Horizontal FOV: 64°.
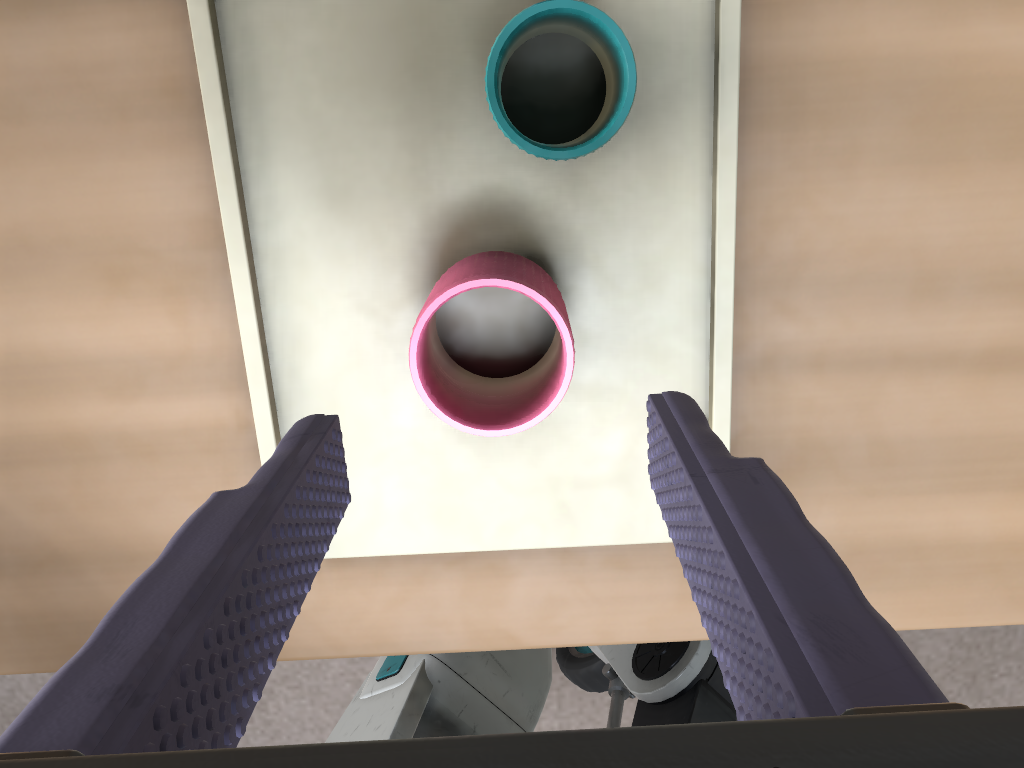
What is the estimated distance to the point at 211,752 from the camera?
0.248 ft

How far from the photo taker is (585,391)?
34.7 centimetres

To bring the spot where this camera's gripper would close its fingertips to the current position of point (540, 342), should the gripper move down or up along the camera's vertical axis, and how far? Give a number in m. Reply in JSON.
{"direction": "up", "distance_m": 0.033}

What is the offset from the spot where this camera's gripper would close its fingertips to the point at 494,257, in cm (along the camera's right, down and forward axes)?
(-0.3, -6.4, 10.4)

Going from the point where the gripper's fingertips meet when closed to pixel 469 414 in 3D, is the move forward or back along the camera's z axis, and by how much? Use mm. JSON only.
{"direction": "forward", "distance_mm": 89}

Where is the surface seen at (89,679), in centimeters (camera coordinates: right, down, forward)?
(-5.4, 3.8, 10.5)

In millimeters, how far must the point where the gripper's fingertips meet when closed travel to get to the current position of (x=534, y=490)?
157

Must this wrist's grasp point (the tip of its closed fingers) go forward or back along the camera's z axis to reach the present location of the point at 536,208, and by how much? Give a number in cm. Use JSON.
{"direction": "forward", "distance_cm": 11.6}

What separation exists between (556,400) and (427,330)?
0.187ft

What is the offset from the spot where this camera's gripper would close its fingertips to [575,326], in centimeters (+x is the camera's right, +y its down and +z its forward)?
(3.0, -4.0, 13.0)

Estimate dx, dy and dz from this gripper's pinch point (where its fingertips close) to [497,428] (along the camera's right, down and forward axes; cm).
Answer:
(-0.1, -0.1, 8.0)

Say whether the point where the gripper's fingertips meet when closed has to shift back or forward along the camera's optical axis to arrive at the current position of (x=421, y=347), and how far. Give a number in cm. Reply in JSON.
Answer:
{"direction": "forward", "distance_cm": 8.0}

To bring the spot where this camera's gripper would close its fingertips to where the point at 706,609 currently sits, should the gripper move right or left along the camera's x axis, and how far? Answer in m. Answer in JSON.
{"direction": "right", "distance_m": 0.038}

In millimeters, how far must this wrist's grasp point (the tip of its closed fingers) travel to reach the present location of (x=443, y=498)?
160

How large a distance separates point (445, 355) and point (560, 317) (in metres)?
0.076

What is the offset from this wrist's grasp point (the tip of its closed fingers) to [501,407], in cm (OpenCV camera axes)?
(0.0, -0.7, 10.0)

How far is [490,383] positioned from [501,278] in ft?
0.243

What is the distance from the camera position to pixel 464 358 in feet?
1.124

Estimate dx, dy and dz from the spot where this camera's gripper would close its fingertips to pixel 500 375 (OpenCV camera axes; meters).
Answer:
(-0.001, -0.020, 0.137)

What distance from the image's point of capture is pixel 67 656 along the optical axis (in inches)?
15.71
